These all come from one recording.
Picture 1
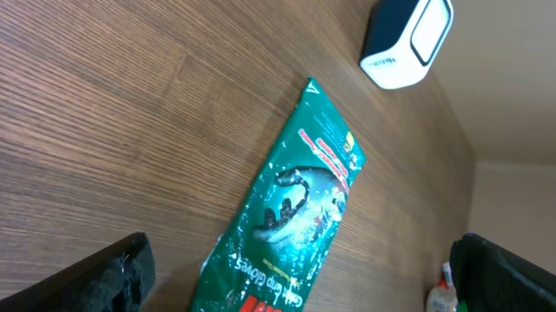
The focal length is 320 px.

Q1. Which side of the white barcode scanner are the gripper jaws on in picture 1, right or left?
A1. left

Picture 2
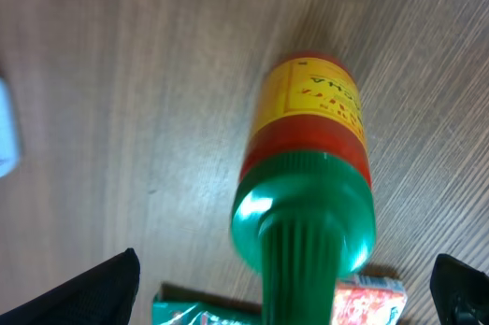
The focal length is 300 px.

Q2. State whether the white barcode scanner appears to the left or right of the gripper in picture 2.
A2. left

